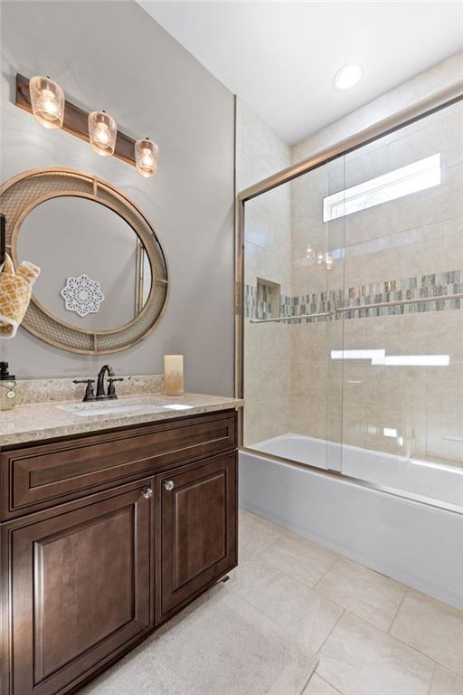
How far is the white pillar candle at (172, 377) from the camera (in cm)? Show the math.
Edges: (173, 354), (173, 395)
Actual span ≈ 20.9 cm
Apparent span = 395 - 354 = 41 px
Focal length ≈ 320 px
Distance = focal length · actual span / apparent span = 320 · 20.9 / 41 = 163.1 cm
